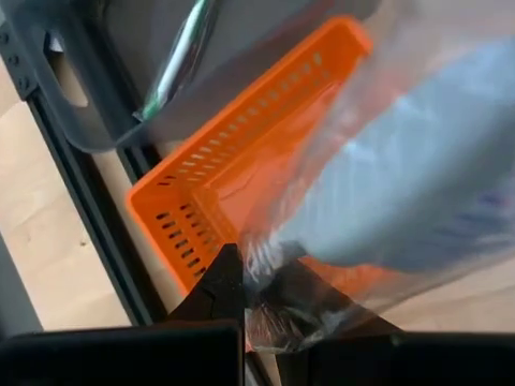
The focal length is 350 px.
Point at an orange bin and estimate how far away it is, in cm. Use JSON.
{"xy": [193, 197], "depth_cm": 24.0}
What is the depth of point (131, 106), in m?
0.253
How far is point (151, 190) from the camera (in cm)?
20.7
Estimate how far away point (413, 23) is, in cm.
19.1
